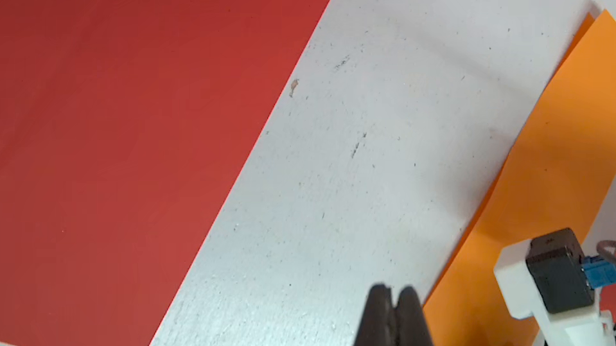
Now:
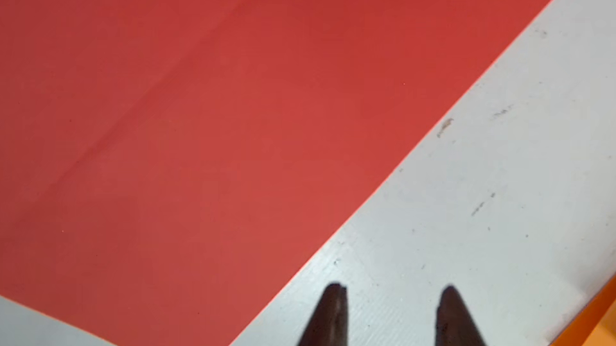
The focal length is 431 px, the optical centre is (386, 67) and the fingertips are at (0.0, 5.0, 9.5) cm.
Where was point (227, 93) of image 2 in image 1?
[90, 106]
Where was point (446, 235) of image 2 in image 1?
[334, 180]
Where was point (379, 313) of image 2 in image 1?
[297, 270]
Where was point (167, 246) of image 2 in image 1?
[71, 248]
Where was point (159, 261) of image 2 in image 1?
[67, 263]
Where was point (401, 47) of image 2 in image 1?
[230, 34]
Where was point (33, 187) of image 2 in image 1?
out of view
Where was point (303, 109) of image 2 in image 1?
[161, 102]
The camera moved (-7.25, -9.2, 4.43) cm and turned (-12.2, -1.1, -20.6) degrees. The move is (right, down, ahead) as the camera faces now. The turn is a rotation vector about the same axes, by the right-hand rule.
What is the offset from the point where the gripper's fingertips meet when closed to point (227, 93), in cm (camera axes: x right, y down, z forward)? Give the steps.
Match in image 1: (90, 106)
Lens distortion: small
Corrected for the turn = (90, 106) rotated by (12.2, 1.1, 20.6) degrees = (115, -92)
Parallax in y = -92 − 93 = -185 px
Pixels from centre = -92 − 67 = -159 px
Depth = (focal length × move down − pixels from centre × move ahead) / parallax = (431 × (-9.2) − (-159) × 4.43) / (-185) = (-3965.2 − (-704.37)) / (-185) = -3260.83 / (-185) = 17.6 cm
Right of the camera = (x − centre x) × depth / focal length = (227 − 386) × 17.6 / 431 = -6.5 cm
Down from the camera = (y − centre y) × depth / focal length = (93 − 67) × 17.6 / 431 = 1.1 cm
Offset = (right, down, depth) − fingertips = (-6.5, 1.1, 17.6) − (0.0, 5.0, 9.5) = (-6.5, -3.9, 8.1) cm
Between the fingers? no
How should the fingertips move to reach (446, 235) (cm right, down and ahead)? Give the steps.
Match in image 1: (334, 180)
Lens distortion: small
Corrected for the turn = (334, 180) rotated by (12.2, 1.1, 20.6) degrees = (324, 64)
Parallax in y = 64 − 235 = -171 px
Pixels from centre = 64 − 67 = -3 px
Depth = (focal length × move down − pixels from centre × move ahead) / parallax = (431 × (-9.2) − (-3) × 4.43) / (-171) = (-3965.2 − (-13.29)) / (-171) = -3951.91 / (-171) = 23.1 cm
Right of the camera ≈ 3.3 cm
Down from the camera ≈ 8.5 cm
Offset = (right, down, depth) − fingertips = (3.3, 8.5, 23.1) − (0.0, 5.0, 9.5) = (3.3, 3.5, 13.6) cm
Between the fingers? no
